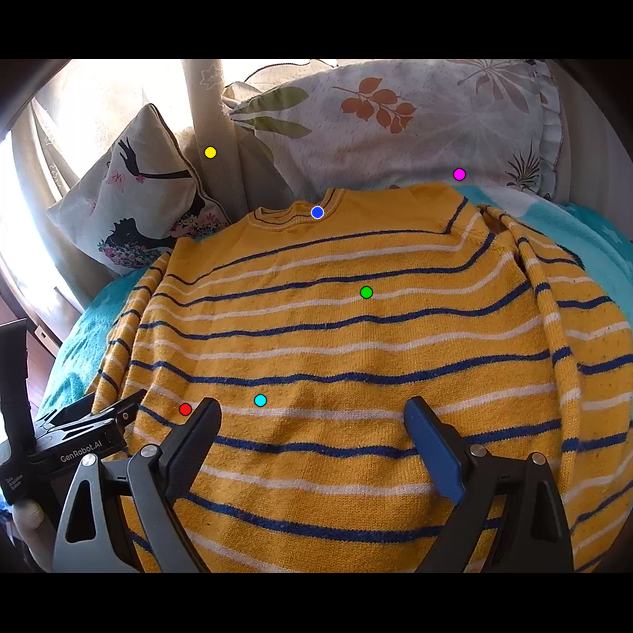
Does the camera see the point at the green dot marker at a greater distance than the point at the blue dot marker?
No

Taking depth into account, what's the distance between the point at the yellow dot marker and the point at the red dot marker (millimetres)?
374mm

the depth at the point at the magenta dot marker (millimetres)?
228mm

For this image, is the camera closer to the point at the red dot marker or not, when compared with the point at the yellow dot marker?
Yes

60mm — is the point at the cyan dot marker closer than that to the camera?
No

